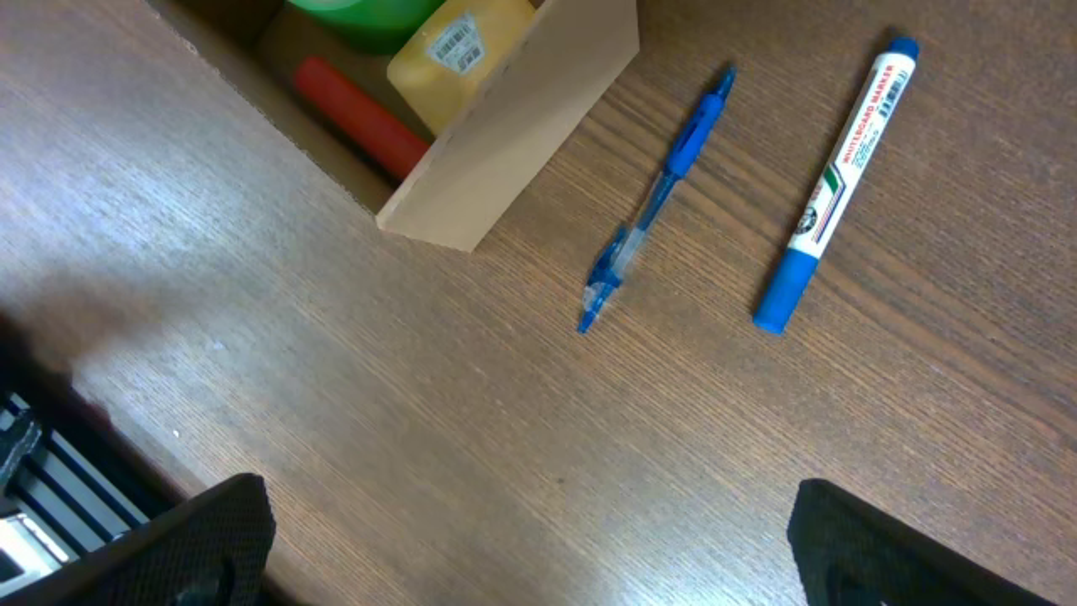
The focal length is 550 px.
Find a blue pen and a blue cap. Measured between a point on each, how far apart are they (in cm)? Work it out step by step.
Blue pen: pixel (611, 268), depth ≈ 27.0 cm
Blue cap: pixel (798, 266), depth ≈ 24.5 cm
Offset in the image plane ≈ 8.1 cm
Depth offset = 27.0 - 24.5 = 2.5 cm
Total distance = √(offset in the image plane² + depth offset²) = √(8.1² + 2.5²) = 8.5 cm
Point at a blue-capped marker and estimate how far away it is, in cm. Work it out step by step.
Position in the image: (896, 64)
Edge pixels: (767, 329), (907, 38)
Span in pixels = √((907 - 767)² + (329 - 38)²) = 323 px
Actual span ≈ 14.0 cm
Distance = focal length × actual span / span in pixels = 550 × 14.0 / 323 = 23.8 cm
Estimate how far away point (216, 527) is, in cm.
7.9
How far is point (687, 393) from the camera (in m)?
0.27
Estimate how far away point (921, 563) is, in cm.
6.5
